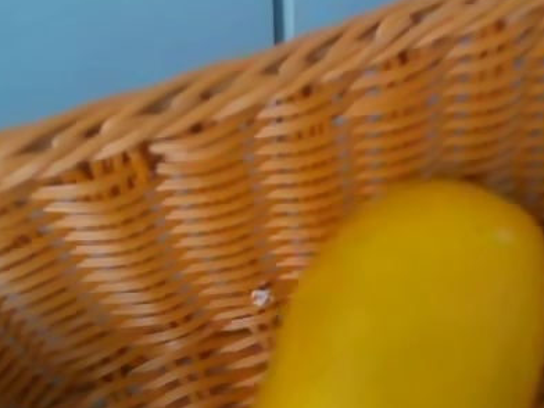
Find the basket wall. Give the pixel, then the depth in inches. x=158, y=213, 8 inches
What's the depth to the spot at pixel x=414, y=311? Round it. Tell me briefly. Roughly 8 inches from the viewpoint.
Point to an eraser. I don't see an eraser.
